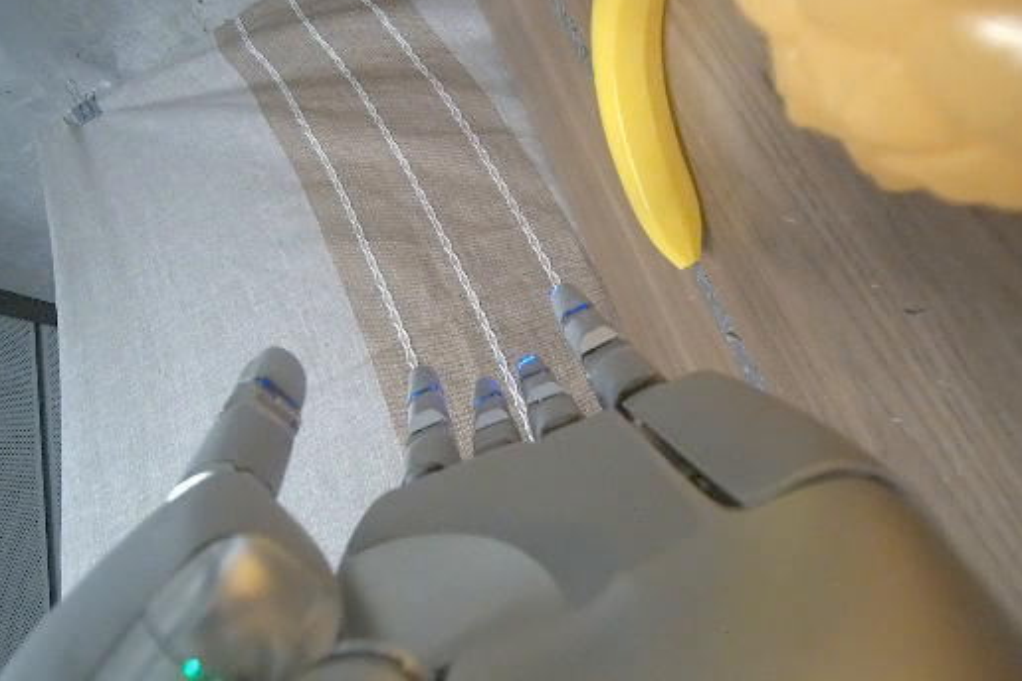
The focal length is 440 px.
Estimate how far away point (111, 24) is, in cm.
84.4
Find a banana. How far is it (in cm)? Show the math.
Position in the image: (644, 105)
Edges: (602, 124), (672, 114)
Size in the image = sqrt((672 - 602)**2 + (124 - 114)**2) = 71 px
Physical size ~ 3.7 cm
Distance from the camera = focal length * physical size / size in the image = 440 * 3.7 / 71 = 22.9 cm
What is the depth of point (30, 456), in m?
1.19
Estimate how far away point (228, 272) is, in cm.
68.1
